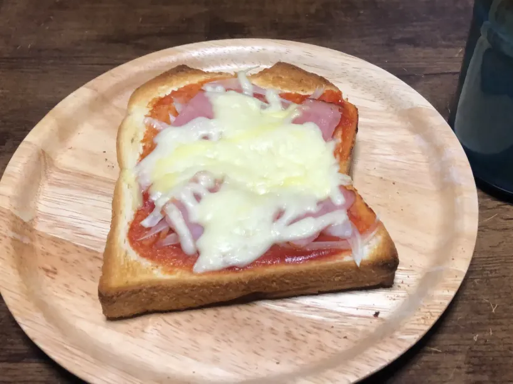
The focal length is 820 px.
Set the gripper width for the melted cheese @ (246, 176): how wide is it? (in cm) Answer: ~9 centimetres.
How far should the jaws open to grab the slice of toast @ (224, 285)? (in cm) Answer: ~12 centimetres.
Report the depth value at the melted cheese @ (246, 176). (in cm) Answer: ~36 centimetres.
